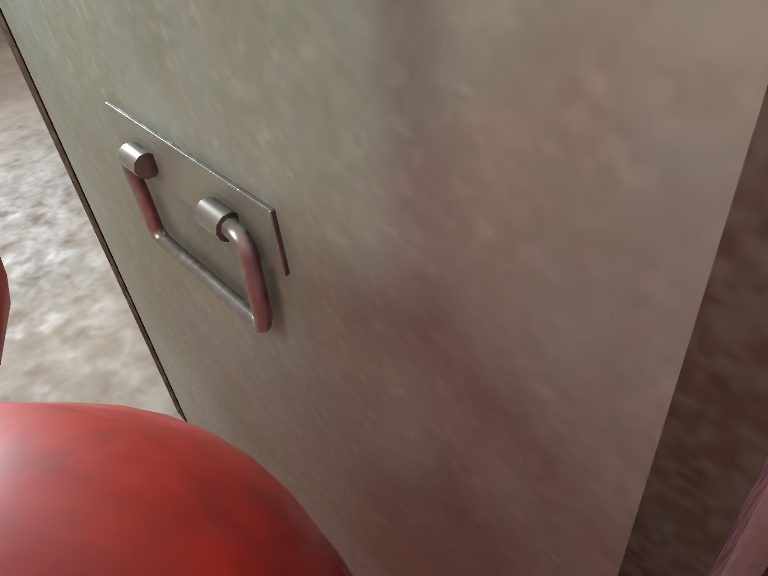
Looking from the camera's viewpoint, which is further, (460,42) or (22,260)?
(22,260)

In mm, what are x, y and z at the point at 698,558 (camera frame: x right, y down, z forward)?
(81, 70, 167)

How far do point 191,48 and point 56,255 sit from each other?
3.504ft

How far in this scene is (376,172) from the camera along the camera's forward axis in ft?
0.641

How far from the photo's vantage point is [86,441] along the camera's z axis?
0.683 ft

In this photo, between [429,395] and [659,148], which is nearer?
[659,148]

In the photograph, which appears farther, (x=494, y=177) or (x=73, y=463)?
(x=73, y=463)

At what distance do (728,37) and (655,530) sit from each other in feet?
0.424

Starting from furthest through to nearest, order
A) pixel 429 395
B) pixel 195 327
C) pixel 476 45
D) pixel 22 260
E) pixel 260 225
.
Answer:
pixel 22 260 → pixel 195 327 → pixel 260 225 → pixel 429 395 → pixel 476 45

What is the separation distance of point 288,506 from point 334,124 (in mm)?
131

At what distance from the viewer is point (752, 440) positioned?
0.134m

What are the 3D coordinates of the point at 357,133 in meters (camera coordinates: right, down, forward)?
(-0.008, -0.046, 0.193)

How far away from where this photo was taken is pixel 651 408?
0.155 meters

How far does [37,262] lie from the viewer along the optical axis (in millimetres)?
1170

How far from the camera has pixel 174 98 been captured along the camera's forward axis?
0.291 meters

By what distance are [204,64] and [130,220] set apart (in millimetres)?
256

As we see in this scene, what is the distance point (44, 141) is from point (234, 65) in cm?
155.8

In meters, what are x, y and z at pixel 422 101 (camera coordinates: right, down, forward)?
(0.010, -0.047, 0.163)

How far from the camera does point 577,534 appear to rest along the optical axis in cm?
21.0

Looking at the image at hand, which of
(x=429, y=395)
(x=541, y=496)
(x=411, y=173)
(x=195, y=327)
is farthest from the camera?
(x=195, y=327)

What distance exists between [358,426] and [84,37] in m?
0.252

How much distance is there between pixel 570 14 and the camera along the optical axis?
12.0cm

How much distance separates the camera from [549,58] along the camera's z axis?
128mm
